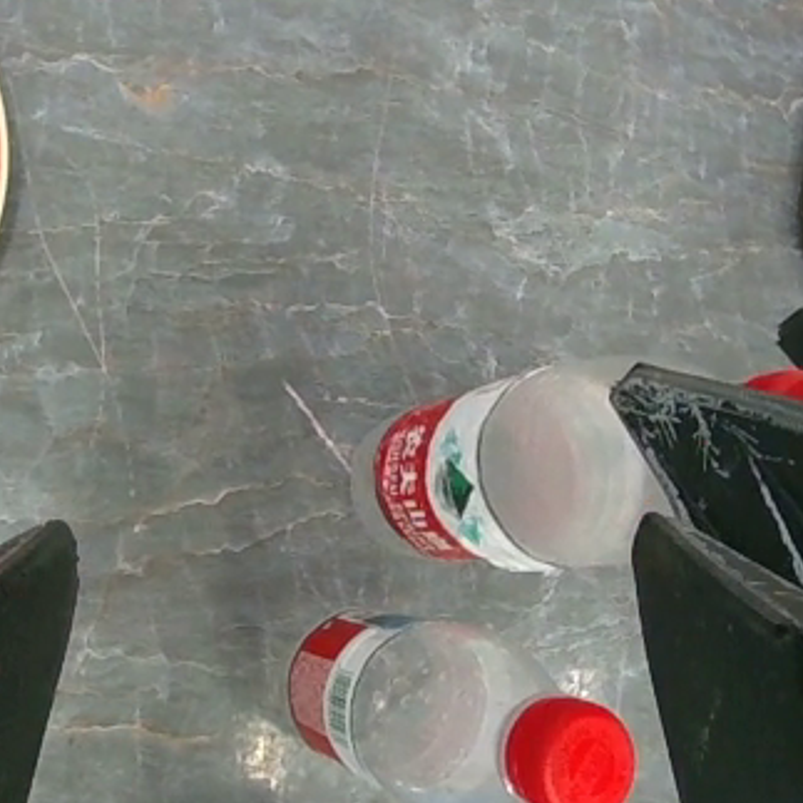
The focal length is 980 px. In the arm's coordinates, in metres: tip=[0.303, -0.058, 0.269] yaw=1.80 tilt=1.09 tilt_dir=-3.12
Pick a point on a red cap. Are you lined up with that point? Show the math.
Red cap: at (568, 749)
Spot straight below the gripper: (125, 577)
Error right in the picture ~ 0.090 m
Error up in the picture ~ -0.048 m
Picture right, in the arm's axes = (cos(yaw), sin(yaw)) = (cos(1.80), sin(1.80)) = (-0.227, 0.974)
Picture up, in the arm's axes = (-sin(yaw), cos(yaw)) = (-0.974, -0.227)
Move = error right * picture right + error up * picture up = 0.090 * (-0.227, 0.974) + (-0.048) * (-0.974, -0.227) = (0.026, 0.099) m
Goal = tip + move = (0.303, -0.058) + (0.026, 0.099) = (0.329, 0.041) m
Length of the move = sqrt(0.026**2 + 0.099**2) = 0.102 m
Lined up (within 0.02 m)? 0.102 >= 0.02, so no
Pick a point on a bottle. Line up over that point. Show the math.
Bottle: at (431, 707)
Spot straight below the gripper: (125, 577)
Error right in the picture ~ 0.075 m
Error up in the picture ~ -0.041 m
Picture right, in the arm's axes = (cos(yaw), sin(yaw)) = (cos(1.80), sin(1.80)) = (-0.227, 0.974)
Picture up, in the arm's axes = (-sin(yaw), cos(yaw)) = (-0.974, -0.227)
Move = error right * picture right + error up * picture up = 0.075 * (-0.227, 0.974) + (-0.041) * (-0.974, -0.227) = (0.023, 0.082) m
Goal = tip + move = (0.303, -0.058) + (0.023, 0.082) = (0.326, 0.024) m
Length of the move = sqrt(0.023**2 + 0.082**2) = 0.085 m
Lined up before moving (within 0.02 m)? 0.085 >= 0.02, so no
